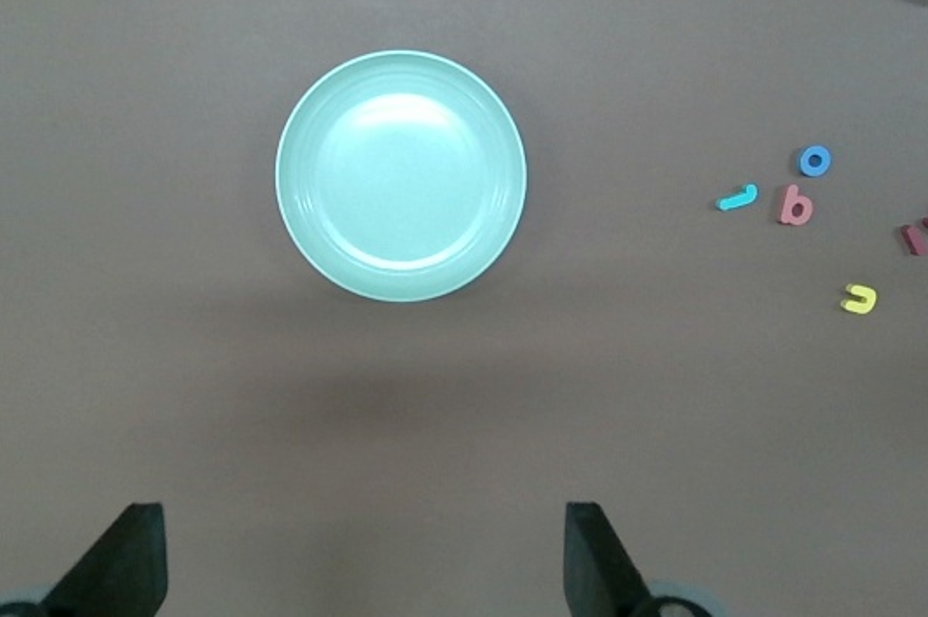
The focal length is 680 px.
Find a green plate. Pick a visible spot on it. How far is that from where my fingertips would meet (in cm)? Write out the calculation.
Where the fingertips would meet: pixel (367, 517), depth ≈ 16.4 cm
Green plate: pixel (398, 154), depth ≈ 54.9 cm
Ahead = object depth - fingertip depth = 54.9 - 16.4 = 38.5 cm
Right of the fingertips ≈ 0.1 cm
Down from the fingertips ≈ -15.0 cm
Total distance = √(ahead² + right² + down²) = √(38.5² + 0.1² + (-15.0)²) = 41.3 cm
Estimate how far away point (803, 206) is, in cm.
56.0
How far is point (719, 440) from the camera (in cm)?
60.3
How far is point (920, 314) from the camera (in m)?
0.58
